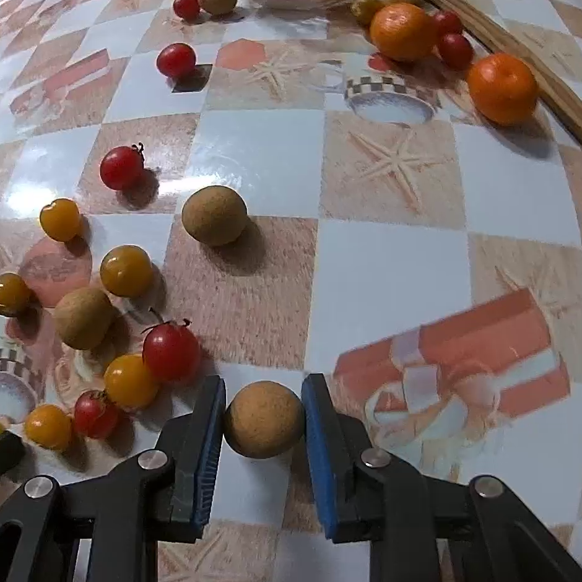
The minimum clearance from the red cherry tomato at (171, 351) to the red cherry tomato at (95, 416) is 2 cm.
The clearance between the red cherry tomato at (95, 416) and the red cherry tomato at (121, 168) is 9 cm.
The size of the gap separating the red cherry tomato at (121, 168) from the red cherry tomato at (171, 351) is 7 cm.
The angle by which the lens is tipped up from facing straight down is 17 degrees.
